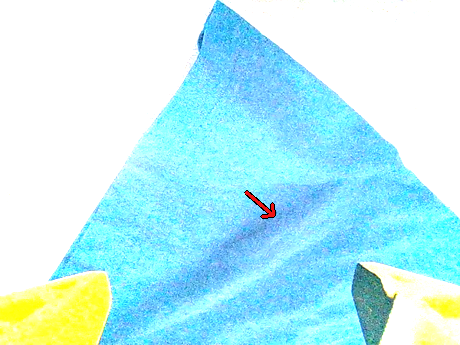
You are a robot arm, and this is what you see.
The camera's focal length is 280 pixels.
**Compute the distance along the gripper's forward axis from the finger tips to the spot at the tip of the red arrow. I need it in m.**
0.080 metres

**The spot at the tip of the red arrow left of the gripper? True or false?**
False

